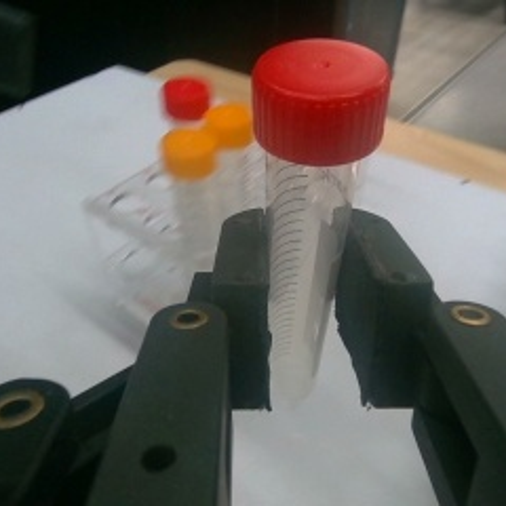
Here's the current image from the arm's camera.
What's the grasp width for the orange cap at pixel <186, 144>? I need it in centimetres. approx. 1.9 centimetres
